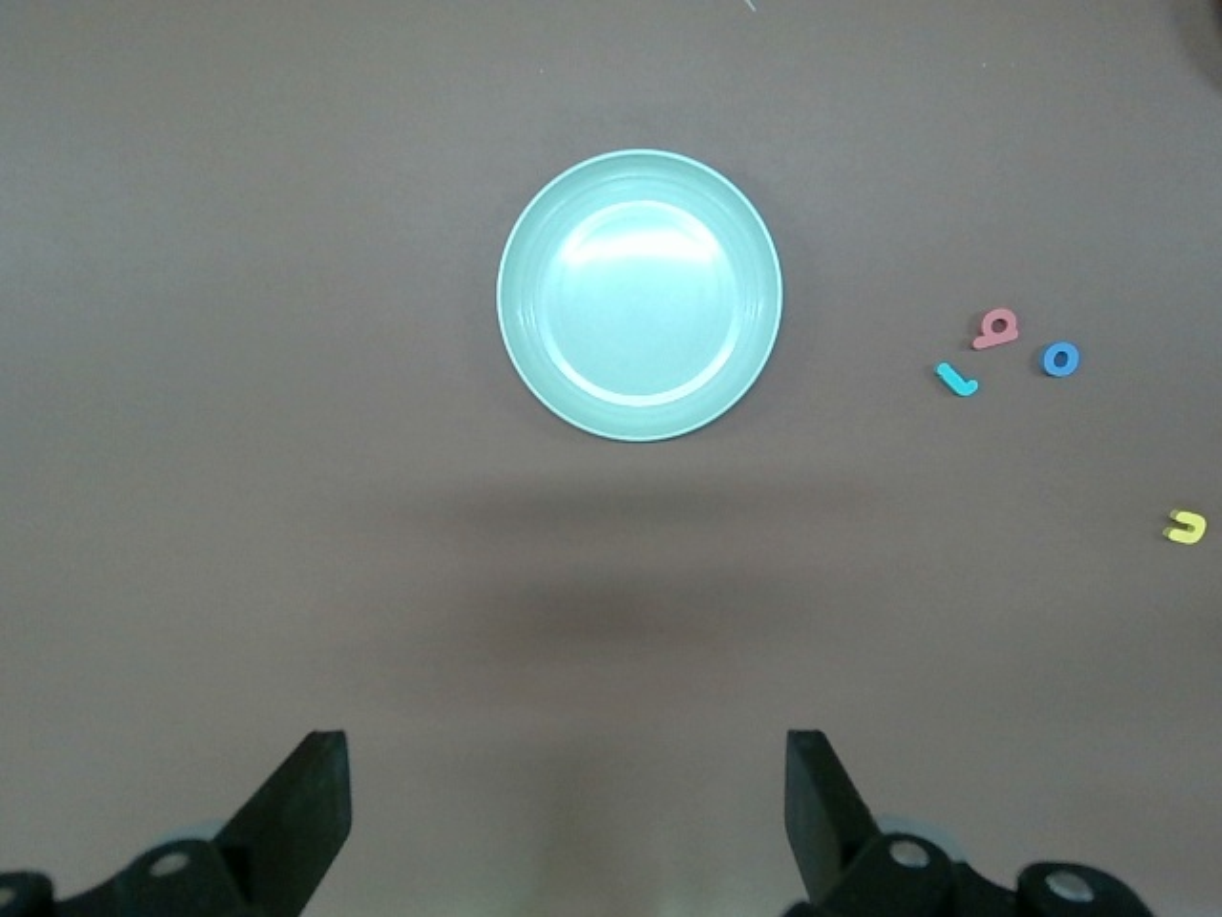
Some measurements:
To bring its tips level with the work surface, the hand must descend 0.400 m.
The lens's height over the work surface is 0.550 m.
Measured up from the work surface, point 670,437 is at 0.025 m.
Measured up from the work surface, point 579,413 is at 0.018 m.
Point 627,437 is 0.024 m above the work surface.
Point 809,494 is 0.000 m above the work surface.
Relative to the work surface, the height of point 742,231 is 0.016 m.
